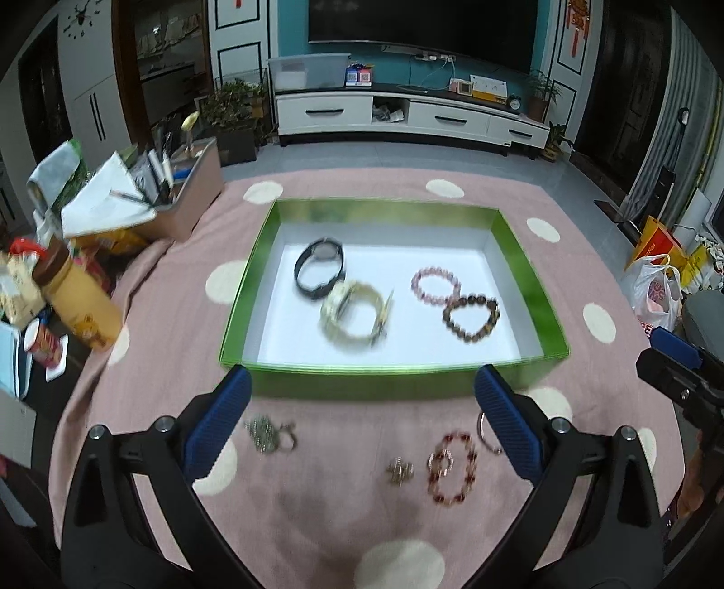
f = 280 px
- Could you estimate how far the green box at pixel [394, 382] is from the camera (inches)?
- Somewhere near 7 inches.
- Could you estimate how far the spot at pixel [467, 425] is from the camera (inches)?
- Somewhere near 8 inches.
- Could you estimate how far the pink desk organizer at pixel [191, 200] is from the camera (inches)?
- Somewhere near 14 inches.
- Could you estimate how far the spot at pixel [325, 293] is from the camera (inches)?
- Somewhere near 12 inches.
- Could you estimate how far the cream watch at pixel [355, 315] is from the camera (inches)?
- Somewhere near 11 inches.
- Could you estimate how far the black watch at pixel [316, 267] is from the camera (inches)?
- Somewhere near 13 inches.
